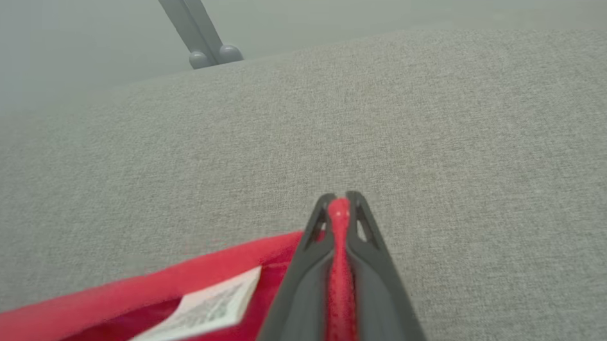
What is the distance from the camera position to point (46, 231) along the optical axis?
240 millimetres

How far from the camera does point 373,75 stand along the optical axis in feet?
0.87

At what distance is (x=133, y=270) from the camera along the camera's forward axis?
19.8cm

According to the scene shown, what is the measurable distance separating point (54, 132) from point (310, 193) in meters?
0.29

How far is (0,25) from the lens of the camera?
0.63m

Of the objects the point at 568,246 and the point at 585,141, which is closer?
the point at 568,246

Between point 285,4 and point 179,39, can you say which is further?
point 179,39

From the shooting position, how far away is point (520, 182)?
6.71 inches

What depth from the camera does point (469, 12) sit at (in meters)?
0.53

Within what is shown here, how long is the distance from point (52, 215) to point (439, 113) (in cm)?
29.7

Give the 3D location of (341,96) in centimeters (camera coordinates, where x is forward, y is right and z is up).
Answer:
(25.6, 3.1, 6.0)

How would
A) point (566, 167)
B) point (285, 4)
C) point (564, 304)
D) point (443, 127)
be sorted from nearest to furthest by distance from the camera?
point (564, 304) → point (566, 167) → point (443, 127) → point (285, 4)

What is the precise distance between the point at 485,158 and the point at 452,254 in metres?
0.07

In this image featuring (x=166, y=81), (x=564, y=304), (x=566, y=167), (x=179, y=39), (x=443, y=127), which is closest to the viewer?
(x=564, y=304)

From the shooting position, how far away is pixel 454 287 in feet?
0.48

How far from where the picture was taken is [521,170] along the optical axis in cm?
17.5

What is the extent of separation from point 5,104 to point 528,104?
105.1 centimetres

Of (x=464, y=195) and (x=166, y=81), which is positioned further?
(x=166, y=81)

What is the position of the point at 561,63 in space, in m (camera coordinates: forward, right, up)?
(0.224, 0.196, 0.082)

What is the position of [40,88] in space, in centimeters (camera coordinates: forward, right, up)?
(74.6, -59.3, 18.5)

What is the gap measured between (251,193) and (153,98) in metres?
0.19

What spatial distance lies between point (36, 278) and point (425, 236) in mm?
250

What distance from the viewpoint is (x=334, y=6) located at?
1.812 feet
